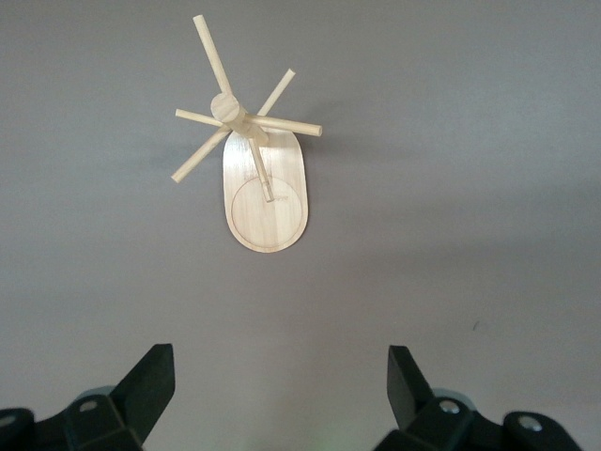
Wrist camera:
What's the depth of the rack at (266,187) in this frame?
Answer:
17.3 in.
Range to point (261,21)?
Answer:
22.8 in.
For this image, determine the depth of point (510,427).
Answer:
3.7 in.
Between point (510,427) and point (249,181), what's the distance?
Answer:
21.5 in.
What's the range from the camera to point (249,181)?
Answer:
23.8 in.
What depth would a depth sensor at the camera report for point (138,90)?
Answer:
23.3 in.
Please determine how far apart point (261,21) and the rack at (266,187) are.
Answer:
12.5 in.
